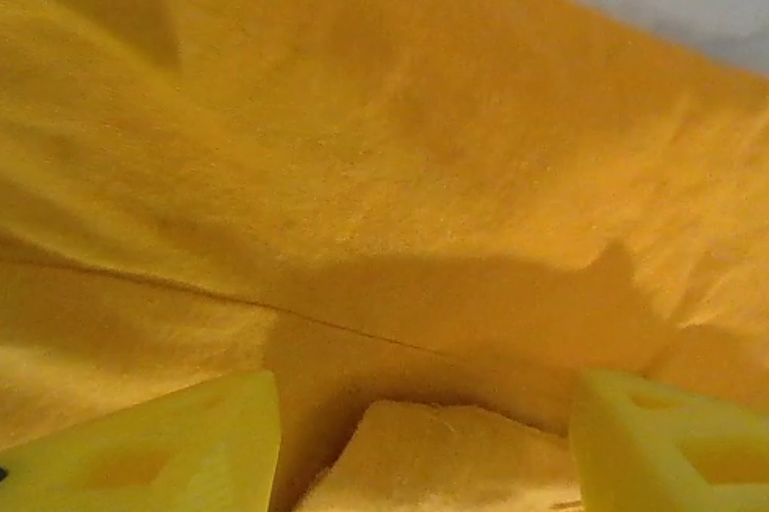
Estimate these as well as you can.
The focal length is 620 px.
The orange cloth at [429, 465] — how much sideways and how much up or down to line up?
(A) right 0 cm, then up 4 cm (B) right 0 cm, then down 4 cm
Answer: (B)
Robot self-check: advance 4 cm in gripper direction; still short of the orange cloth at [429, 465]?
(A) Yes (B) No
Answer: (B)
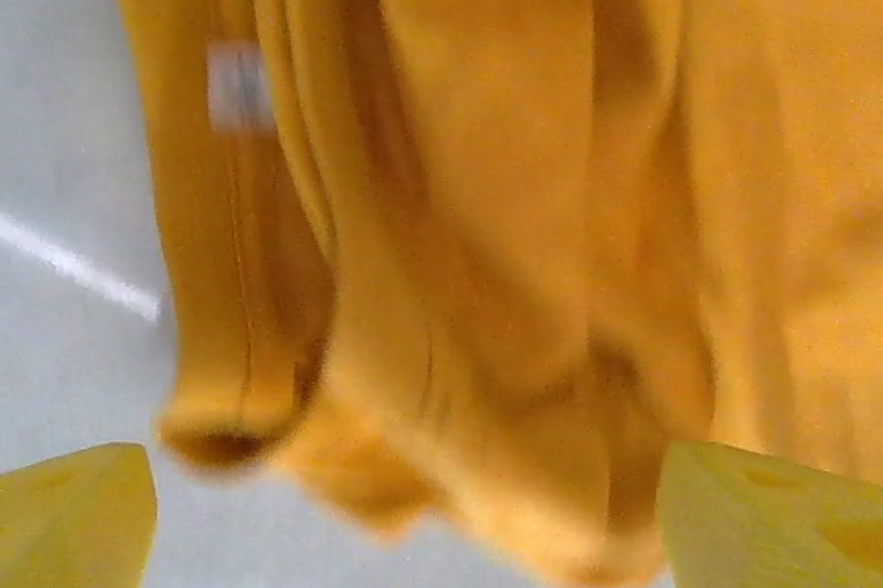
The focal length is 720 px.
The small white label at [242, 83] — how much sideways and how much up or down to line up?
(A) left 3 cm, then up 3 cm (B) right 3 cm, then up 3 cm (C) left 3 cm, then down 3 cm (D) right 3 cm, then down 3 cm
Answer: (A)
Robot self-check: advance 4.2 cm in gripper direction; still short of the small white label at [242, 83]?
(A) No (B) Yes
Answer: (B)
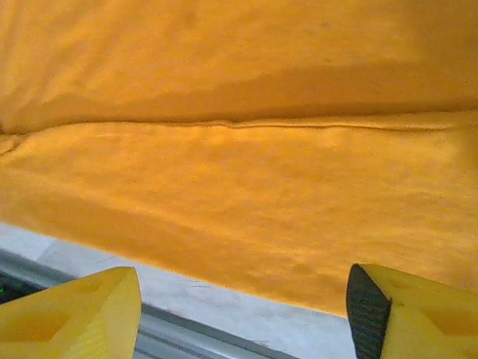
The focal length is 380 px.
The metal rail at [203, 340] — how much sideways and how much up or down to line up?
(A) right 3 cm, then up 20 cm (B) left 3 cm, then down 20 cm (C) right 3 cm, then down 20 cm (D) left 3 cm, then up 20 cm
Answer: (B)
Robot self-check: advance 5.4 cm in gripper direction; still short of the metal rail at [203, 340]?
(A) Yes (B) No
Answer: (A)
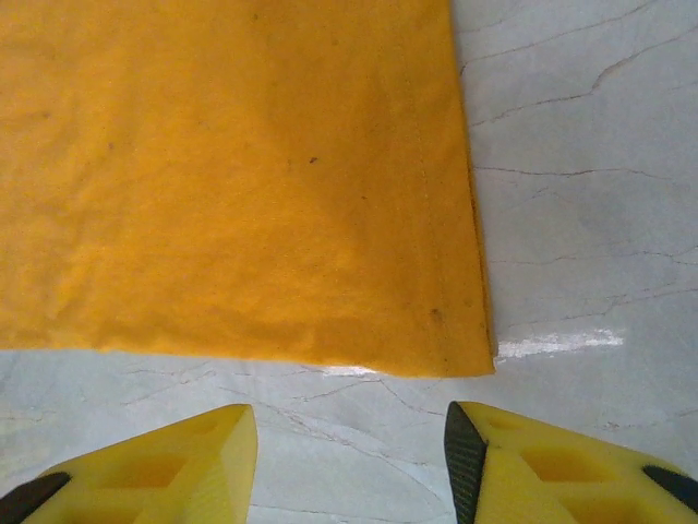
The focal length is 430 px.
The hem at [452, 240] — how much sideways and how much up or down to line up?
(A) right 3 cm, then up 2 cm (B) left 3 cm, then up 2 cm
Answer: (A)
Robot self-check: advance 10 cm in gripper direction; still short of the hem at [452, 240]?
(A) Yes (B) No
Answer: (B)
